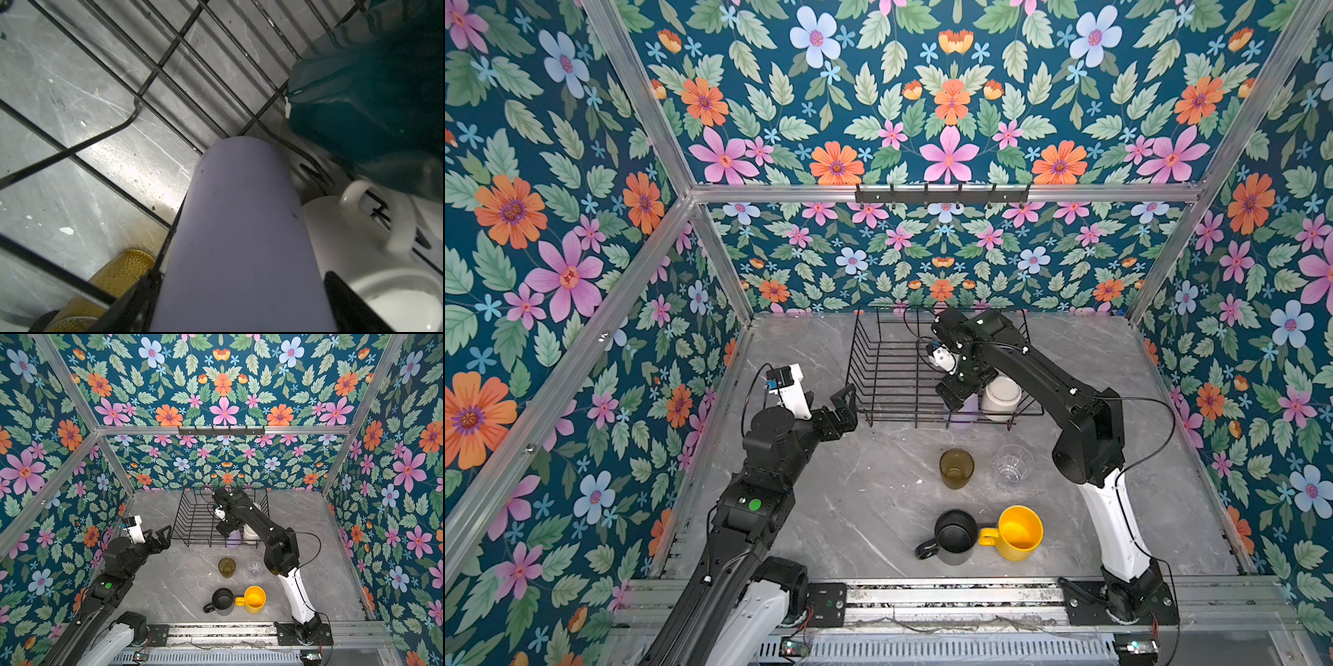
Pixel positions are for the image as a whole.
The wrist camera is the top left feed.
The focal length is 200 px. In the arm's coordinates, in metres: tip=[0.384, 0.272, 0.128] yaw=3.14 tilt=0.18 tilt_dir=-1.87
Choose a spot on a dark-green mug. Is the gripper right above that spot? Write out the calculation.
Dark-green mug: pixel (400, 106)
Going straight down, the gripper lands at: (230, 187)
Error right in the image: about 0.052 m
Error up in the image: about 0.075 m
Image right, in the arm's axes = (cos(yaw), sin(yaw)) = (cos(3.14), sin(3.14)) = (-1.000, 0.002)
Image up, in the arm's axes = (-sin(yaw), cos(yaw)) = (-0.002, -1.000)
Move = error right * image right + error up * image up = 0.052 * (-1.000, 0.002) + 0.075 * (-0.002, -1.000) = (-0.052, -0.075) m
New position = tip + move = (0.384, 0.272) + (-0.052, -0.075) = (0.332, 0.197) m
Length of the move = sqrt((-0.052)^2 + (-0.075)^2) = 0.091 m
Lined up (within 0.02 m)? 0.091 >= 0.02, so no
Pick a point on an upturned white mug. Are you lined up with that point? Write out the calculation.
Upturned white mug: pixel (370, 257)
Going straight down, the gripper lands at: (230, 187)
Error right in the image: about 0.079 m
Error up in the image: about -0.005 m
Image right, in the arm's axes = (cos(yaw), sin(yaw)) = (cos(3.14), sin(3.14)) = (-1.000, 0.002)
Image up, in the arm's axes = (-sin(yaw), cos(yaw)) = (-0.002, -1.000)
Move = error right * image right + error up * image up = 0.079 * (-1.000, 0.002) + (-0.005) * (-0.002, -1.000) = (-0.079, 0.005) m
New position = tip + move = (0.384, 0.272) + (-0.079, 0.005) = (0.305, 0.277) m
Length of the move = sqrt((-0.079)^2 + 0.005^2) = 0.079 m
Lined up (within 0.02 m)? 0.079 >= 0.02, so no
